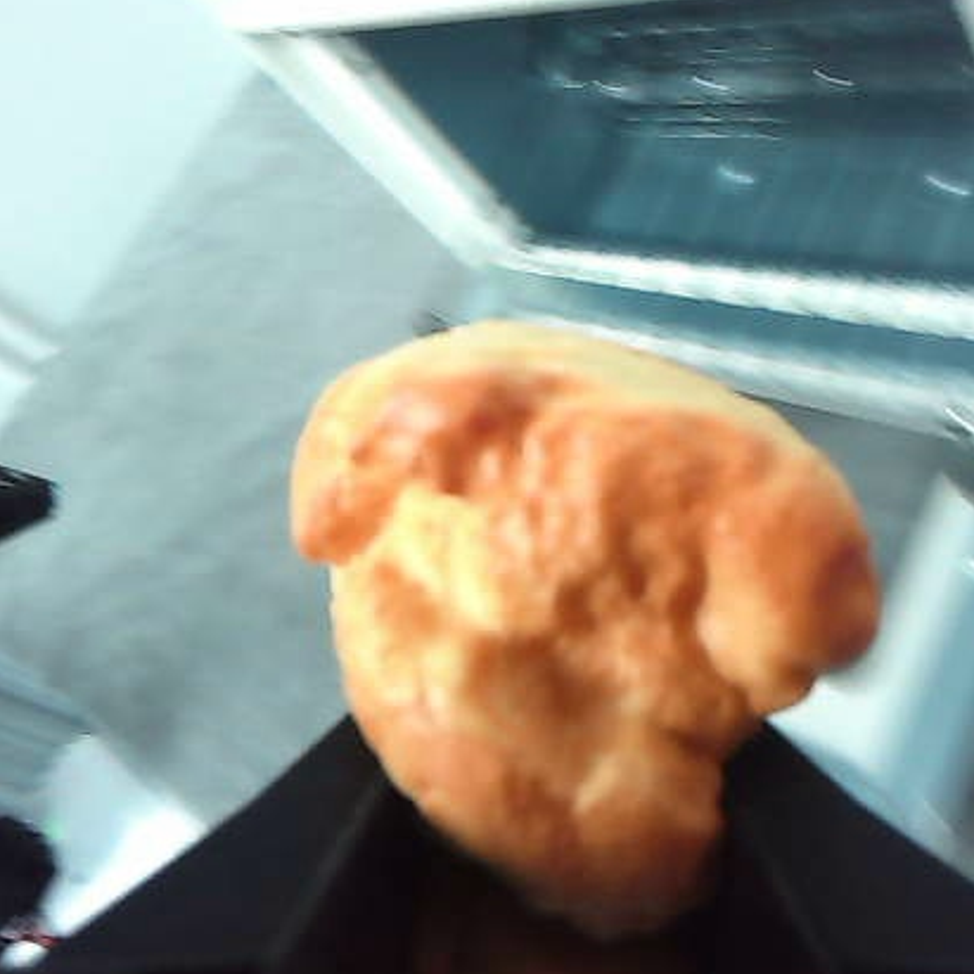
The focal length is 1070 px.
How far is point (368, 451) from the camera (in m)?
0.085
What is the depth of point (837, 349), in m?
0.411
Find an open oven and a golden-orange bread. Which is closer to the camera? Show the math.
Open oven: pixel (766, 141), depth: about 47.9 cm
Golden-orange bread: pixel (574, 600), depth: about 7.9 cm
Depths: 7.9 < 47.9
Closer: golden-orange bread
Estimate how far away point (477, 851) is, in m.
0.079
